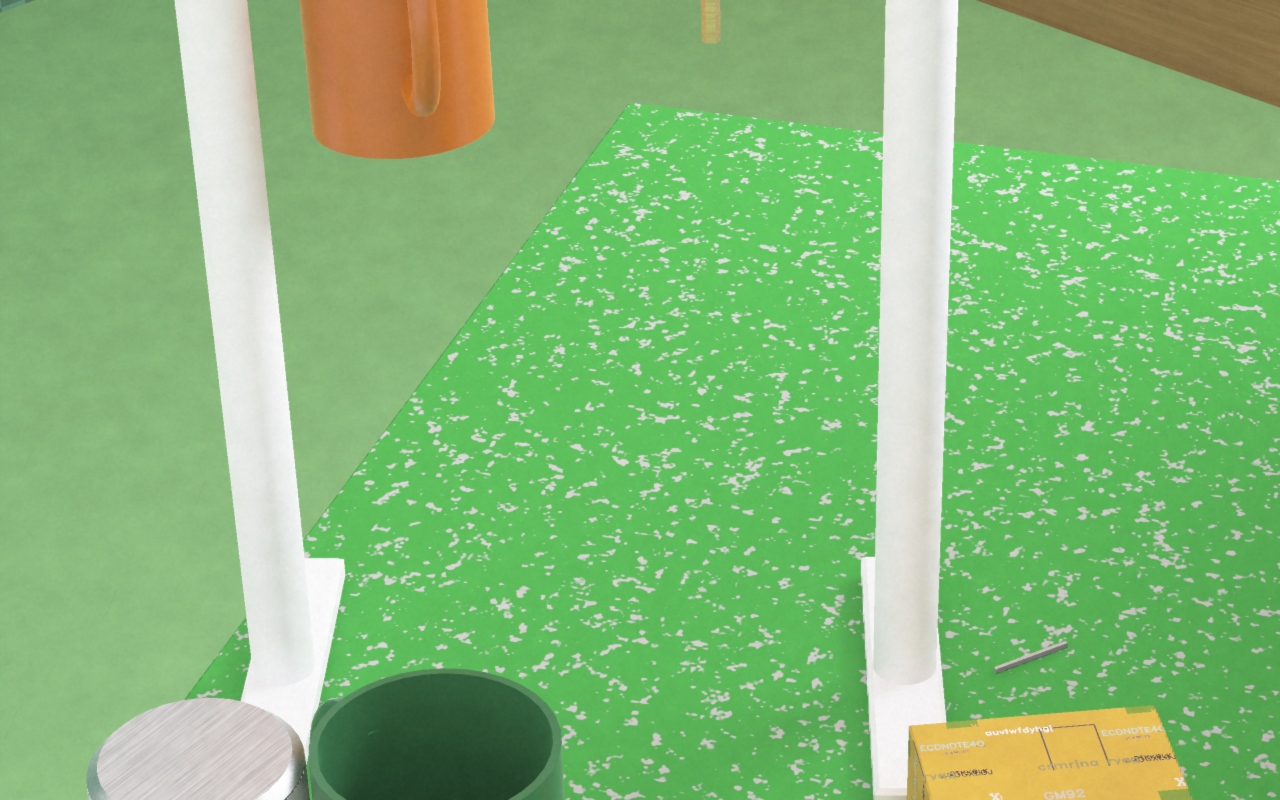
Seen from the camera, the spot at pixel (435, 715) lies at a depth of 105 cm.
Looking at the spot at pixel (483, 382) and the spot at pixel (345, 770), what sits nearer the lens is the spot at pixel (345, 770).
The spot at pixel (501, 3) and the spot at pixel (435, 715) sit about 298 cm from each other.
